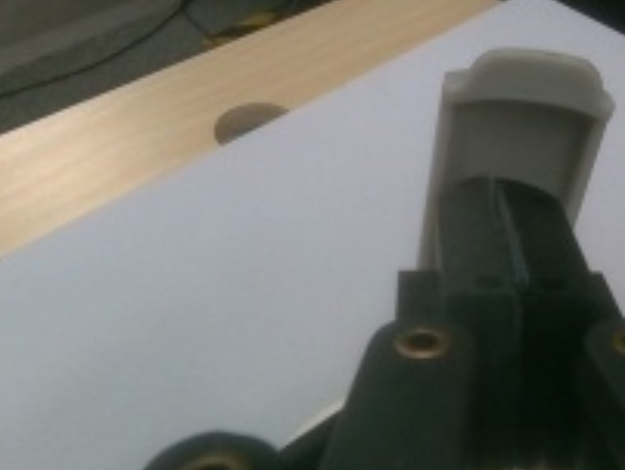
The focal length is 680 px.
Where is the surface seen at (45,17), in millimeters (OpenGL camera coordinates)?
(-609, 506, -1638)

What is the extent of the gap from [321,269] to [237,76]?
18.4 cm

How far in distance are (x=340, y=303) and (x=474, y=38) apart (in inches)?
9.35

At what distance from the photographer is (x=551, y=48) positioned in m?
0.432

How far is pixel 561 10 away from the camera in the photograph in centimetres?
46.9

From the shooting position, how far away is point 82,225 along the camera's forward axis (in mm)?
323

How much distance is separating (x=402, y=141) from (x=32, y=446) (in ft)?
0.723

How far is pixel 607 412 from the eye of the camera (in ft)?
0.208

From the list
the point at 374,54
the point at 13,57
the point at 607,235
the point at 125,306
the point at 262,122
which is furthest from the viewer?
the point at 13,57

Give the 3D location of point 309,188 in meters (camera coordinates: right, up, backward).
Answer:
(-0.001, 0.024, -0.341)

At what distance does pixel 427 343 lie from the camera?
0.072 m

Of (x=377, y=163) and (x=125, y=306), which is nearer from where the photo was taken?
(x=125, y=306)

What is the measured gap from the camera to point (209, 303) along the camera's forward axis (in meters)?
0.294

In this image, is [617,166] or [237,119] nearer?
[617,166]

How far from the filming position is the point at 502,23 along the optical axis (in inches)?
17.82

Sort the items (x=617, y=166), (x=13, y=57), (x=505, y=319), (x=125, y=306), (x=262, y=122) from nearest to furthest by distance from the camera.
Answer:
(x=505, y=319) < (x=125, y=306) < (x=617, y=166) < (x=262, y=122) < (x=13, y=57)

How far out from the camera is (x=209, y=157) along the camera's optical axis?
1.166 feet

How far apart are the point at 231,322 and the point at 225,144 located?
111 mm

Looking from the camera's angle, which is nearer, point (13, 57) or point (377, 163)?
point (377, 163)

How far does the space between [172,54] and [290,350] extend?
4.548 ft

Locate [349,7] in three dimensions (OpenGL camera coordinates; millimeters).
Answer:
(28, 171, -499)

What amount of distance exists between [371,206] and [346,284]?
5.0 cm

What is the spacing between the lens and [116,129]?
0.402 m
